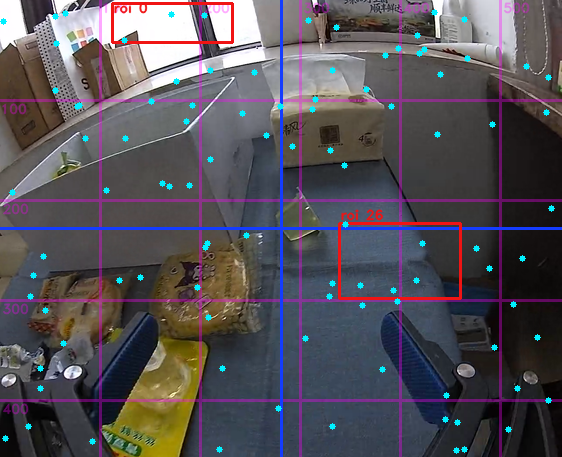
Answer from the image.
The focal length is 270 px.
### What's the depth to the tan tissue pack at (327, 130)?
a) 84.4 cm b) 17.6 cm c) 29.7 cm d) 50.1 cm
c) 29.7 cm

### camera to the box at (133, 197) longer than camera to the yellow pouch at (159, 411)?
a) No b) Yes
b) Yes

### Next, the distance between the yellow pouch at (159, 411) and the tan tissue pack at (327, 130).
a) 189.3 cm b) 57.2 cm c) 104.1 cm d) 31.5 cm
d) 31.5 cm

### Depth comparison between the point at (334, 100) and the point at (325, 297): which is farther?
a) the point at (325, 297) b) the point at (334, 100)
b) the point at (334, 100)

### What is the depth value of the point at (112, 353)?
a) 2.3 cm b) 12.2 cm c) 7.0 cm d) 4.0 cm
c) 7.0 cm

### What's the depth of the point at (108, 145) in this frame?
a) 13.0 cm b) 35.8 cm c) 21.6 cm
b) 35.8 cm

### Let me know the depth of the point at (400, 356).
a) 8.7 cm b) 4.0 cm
a) 8.7 cm

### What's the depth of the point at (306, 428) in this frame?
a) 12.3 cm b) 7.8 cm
a) 12.3 cm

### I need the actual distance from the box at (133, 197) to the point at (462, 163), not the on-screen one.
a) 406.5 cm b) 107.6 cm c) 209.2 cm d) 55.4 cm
d) 55.4 cm

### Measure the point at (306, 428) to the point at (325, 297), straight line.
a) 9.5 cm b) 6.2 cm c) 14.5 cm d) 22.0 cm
a) 9.5 cm

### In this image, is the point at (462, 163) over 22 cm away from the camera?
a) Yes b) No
a) Yes

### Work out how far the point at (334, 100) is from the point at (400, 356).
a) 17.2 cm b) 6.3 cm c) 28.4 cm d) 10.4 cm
c) 28.4 cm

